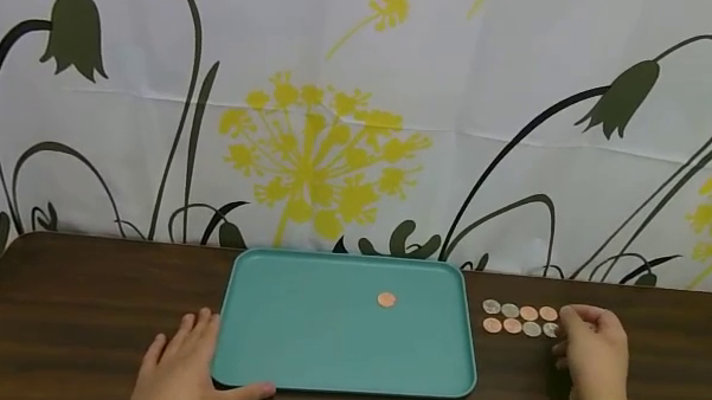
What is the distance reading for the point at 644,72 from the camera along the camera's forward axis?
2.093 ft

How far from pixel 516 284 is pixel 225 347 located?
0.41m

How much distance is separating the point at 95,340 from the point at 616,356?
1.910 ft

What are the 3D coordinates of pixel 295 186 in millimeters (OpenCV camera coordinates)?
(-76, -18, 746)

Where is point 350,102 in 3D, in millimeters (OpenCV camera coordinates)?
(-6, -122, 657)

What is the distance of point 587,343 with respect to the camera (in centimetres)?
61.2

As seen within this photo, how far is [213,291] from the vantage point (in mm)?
750

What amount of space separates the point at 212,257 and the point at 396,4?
44.5 cm

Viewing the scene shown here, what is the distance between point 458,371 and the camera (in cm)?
66.2

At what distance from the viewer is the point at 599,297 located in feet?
2.63

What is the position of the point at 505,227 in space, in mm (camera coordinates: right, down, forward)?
(207, 43, 789)

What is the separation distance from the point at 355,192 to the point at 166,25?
30.3 cm

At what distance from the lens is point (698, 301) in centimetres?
81.9

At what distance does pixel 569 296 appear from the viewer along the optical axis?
2.620ft

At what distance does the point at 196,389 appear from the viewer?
57.4 centimetres

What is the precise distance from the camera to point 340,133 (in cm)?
68.9

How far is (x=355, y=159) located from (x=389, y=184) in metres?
0.06

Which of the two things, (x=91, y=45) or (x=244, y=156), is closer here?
(x=91, y=45)

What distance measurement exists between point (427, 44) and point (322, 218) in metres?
0.29
